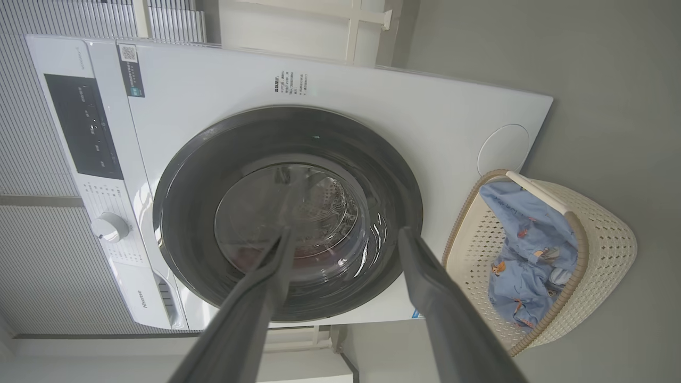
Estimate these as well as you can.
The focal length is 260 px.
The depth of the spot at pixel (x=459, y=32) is 759 mm.
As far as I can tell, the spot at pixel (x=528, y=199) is 398 mm from the camera.
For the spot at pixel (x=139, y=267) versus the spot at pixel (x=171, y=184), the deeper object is the spot at pixel (x=139, y=267).
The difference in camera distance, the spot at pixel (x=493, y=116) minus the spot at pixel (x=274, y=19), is -677 mm.
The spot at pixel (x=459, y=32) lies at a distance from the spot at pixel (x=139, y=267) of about 1021 mm.
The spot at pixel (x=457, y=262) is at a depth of 577 mm.
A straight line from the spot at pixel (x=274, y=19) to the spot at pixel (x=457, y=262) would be 1228 mm long.
